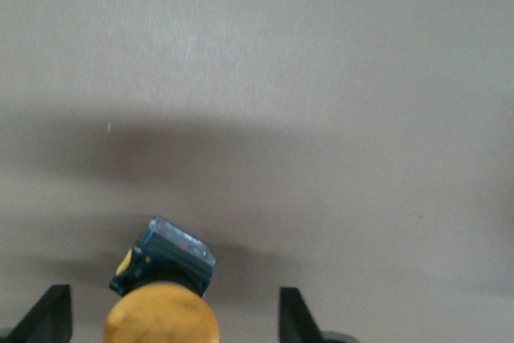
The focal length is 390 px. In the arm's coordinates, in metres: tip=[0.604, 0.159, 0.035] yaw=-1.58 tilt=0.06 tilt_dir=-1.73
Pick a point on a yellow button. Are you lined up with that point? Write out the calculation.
Yellow button: pixel (160, 335)
Spot straight below the gripper: (179, 300)
Gap right in the picture ≈ -0.006 m
Gap up in the picture ≈ 0.008 m (as if seen from straight overhead; perspective puts the point's pixel below the landing spot)
Picture right, in the arm's axes = (cos(yaw), sin(yaw)) = (cos(-1.58), sin(-1.58)) = (-0.009, -1.000)
Picture up, in the arm's axes = (-sin(yaw), cos(yaw)) = (1.000, -0.009)
Move = gap right · picture right + gap up · picture up = -0.006 · (-0.009, -1.000) + 0.008 · (1.000, -0.009) = (0.008, 0.006) m
New position = tip + move = (0.604, 0.159) + (0.008, 0.006) = (0.612, 0.165) m
Length of the move = √(0.008² + 0.006²) = 0.010 m
Lined up (within 0.02 m)? 0.010 < 0.02, so yes
